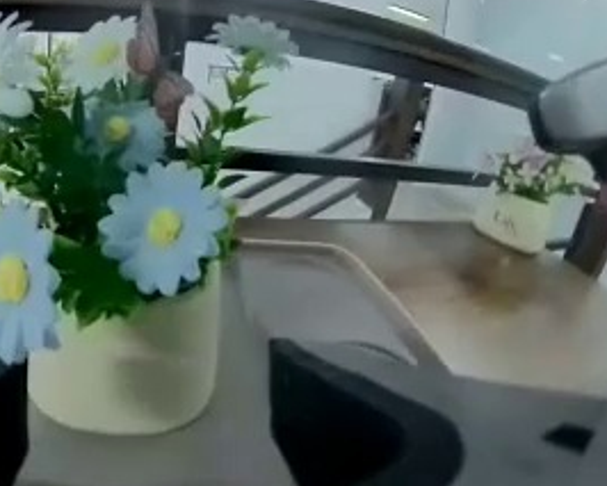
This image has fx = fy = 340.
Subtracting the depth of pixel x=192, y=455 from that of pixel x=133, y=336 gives -24 mm.
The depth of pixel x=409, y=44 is 516 mm.
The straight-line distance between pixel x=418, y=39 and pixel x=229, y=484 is 606 mm.
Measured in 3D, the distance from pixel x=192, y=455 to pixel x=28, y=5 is 473 mm.
